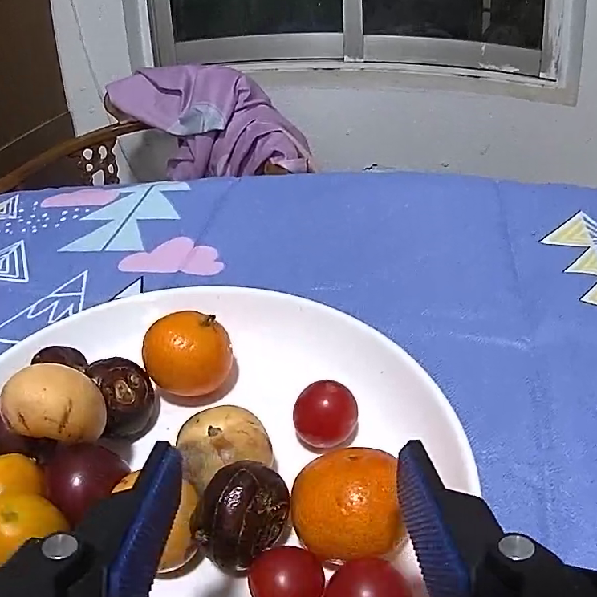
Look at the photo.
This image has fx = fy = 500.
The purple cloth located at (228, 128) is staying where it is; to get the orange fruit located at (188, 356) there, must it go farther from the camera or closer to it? farther
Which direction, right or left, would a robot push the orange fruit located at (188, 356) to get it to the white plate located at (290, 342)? right
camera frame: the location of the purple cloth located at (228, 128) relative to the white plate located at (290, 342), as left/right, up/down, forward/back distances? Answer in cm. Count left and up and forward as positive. [+12.3, +39.7, +64.5]
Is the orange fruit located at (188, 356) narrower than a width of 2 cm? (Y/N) N
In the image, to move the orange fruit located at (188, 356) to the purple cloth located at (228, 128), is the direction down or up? up
